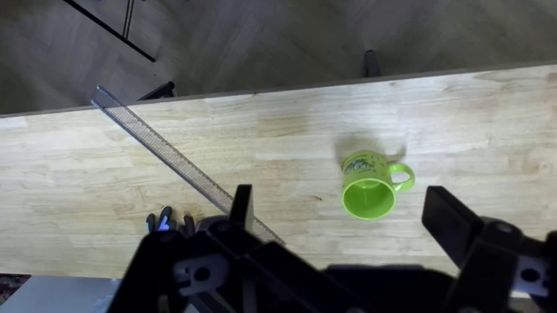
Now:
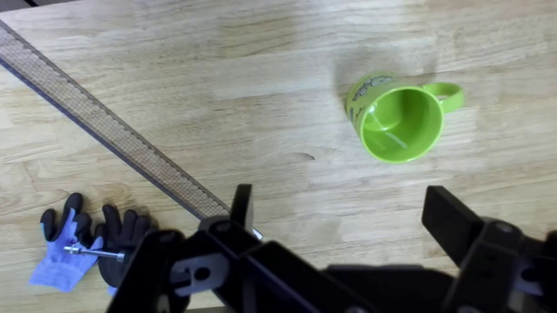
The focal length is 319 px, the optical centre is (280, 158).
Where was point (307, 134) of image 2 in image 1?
[316, 184]
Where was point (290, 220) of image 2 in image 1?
[305, 236]
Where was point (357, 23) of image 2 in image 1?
[349, 122]
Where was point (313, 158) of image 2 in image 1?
[321, 199]
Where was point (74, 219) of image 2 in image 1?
[166, 222]
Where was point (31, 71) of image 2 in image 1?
[145, 137]
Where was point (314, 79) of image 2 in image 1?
[320, 153]
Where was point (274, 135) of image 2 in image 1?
[294, 184]
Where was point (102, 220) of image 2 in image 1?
[183, 223]
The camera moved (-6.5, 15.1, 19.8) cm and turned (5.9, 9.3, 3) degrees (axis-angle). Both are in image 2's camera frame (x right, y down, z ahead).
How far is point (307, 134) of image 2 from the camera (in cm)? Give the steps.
Match in image 1: (316, 184)
Lens distortion: small
Corrected for the turn = (316, 184) rotated by (-5.9, -9.3, -3) degrees = (266, 217)
Parallax in y = 217 - 134 = 83 px
Pixels from centre = 217 - 158 = 59 px
Depth = (focal length * move down - pixels from centre * move ahead) / parallax = (319 * 15.1 - 59 * 19.8) / 83 = (4816.9 - 1168.2) / 83 = 3648.7 / 83 = 44.0 cm
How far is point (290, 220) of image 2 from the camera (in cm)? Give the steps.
Match in image 1: (305, 236)
Lens distortion: small
Corrected for the turn = (305, 236) rotated by (-5.9, -9.3, -3) degrees = (258, 272)
Parallax in y = 272 - 220 = 52 px
Pixels from centre = 272 - 158 = 114 px
Depth = (focal length * move down - pixels from centre * move ahead) / parallax = (319 * 15.1 - 114 * 19.8) / 52 = (4816.9 - 2257.2) / 52 = 2559.7 / 52 = 49.2 cm
